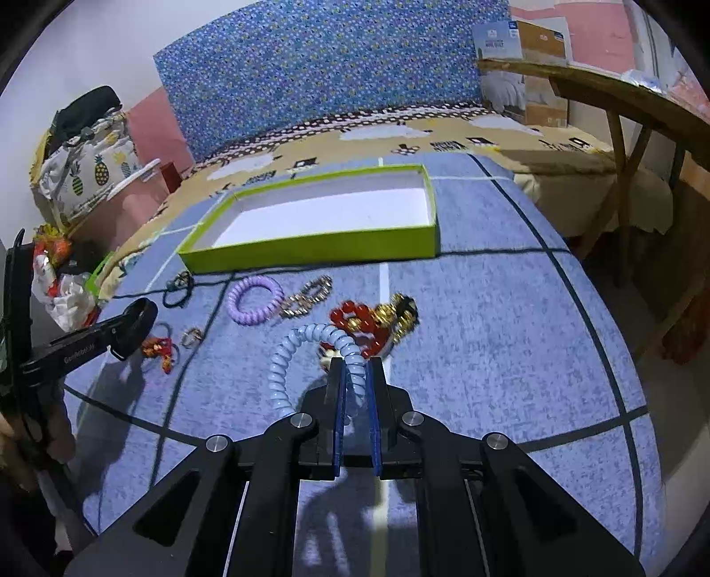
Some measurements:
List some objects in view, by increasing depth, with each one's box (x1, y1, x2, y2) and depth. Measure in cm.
- red bead bracelet: [320, 300, 390, 359], 17.8 cm
- purple spiral hair tie: [227, 276, 284, 326], 20.9 cm
- small metal ring: [280, 293, 313, 319], 21.4 cm
- small metal ring: [181, 327, 204, 348], 21.4 cm
- small metal ring: [300, 275, 332, 304], 22.5 cm
- cardboard box: [178, 165, 438, 273], 29.1 cm

